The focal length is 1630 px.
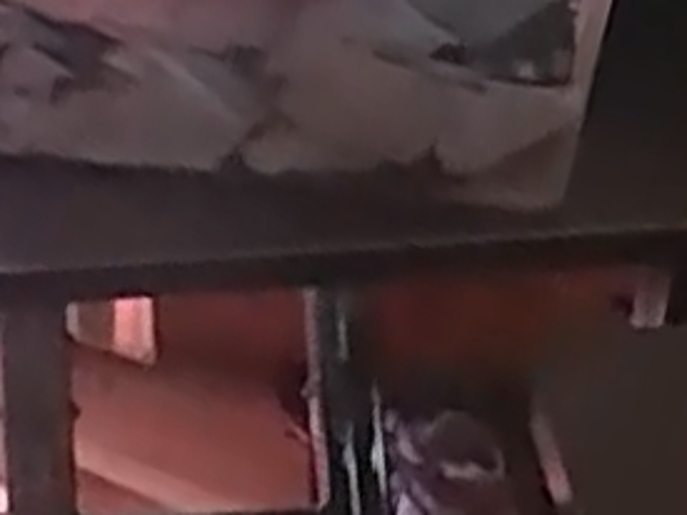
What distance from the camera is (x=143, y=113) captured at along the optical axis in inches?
22.92

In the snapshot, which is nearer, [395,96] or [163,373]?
[395,96]

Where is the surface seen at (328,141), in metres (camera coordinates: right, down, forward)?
(-0.005, -0.043, 0.599)

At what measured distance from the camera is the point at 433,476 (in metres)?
1.437

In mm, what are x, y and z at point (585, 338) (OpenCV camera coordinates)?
(87, 29, 602)

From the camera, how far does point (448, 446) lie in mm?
1409

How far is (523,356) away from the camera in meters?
0.635

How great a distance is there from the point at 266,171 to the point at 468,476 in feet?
2.791

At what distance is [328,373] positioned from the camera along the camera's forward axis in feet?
2.301

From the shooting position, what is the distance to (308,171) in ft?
1.950

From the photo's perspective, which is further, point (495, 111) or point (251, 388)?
point (251, 388)

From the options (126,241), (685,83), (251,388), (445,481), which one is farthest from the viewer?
(251,388)

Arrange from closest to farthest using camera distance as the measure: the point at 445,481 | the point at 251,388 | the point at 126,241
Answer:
1. the point at 126,241
2. the point at 445,481
3. the point at 251,388

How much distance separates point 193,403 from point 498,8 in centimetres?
119.3

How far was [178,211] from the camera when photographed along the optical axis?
22.41 inches

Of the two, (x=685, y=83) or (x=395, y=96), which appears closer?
(x=395, y=96)

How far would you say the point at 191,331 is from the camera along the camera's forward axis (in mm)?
1682

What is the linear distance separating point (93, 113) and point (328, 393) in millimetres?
181

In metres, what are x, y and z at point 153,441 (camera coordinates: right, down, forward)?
(-0.208, 0.201, 1.789)

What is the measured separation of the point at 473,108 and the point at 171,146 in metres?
0.111

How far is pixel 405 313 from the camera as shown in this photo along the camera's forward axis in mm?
667

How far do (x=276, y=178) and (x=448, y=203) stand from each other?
6.3cm

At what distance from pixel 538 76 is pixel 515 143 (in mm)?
25
